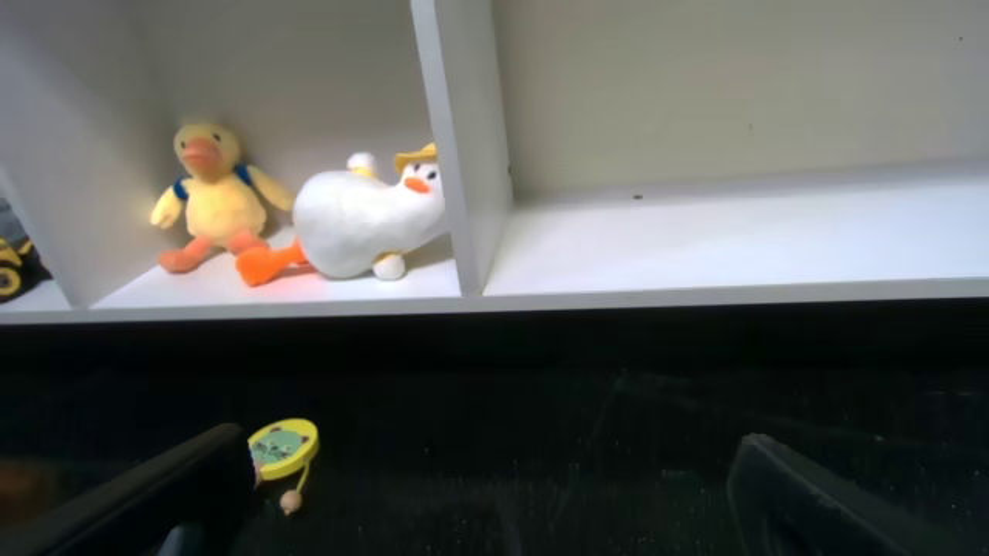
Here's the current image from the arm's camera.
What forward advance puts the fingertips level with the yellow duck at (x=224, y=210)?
322 millimetres
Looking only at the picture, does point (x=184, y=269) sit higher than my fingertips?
Yes
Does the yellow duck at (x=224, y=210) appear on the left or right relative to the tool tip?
Left
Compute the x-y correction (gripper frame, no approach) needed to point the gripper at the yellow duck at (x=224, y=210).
230 millimetres to the left, 73 millimetres down
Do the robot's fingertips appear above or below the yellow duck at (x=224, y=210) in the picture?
Below
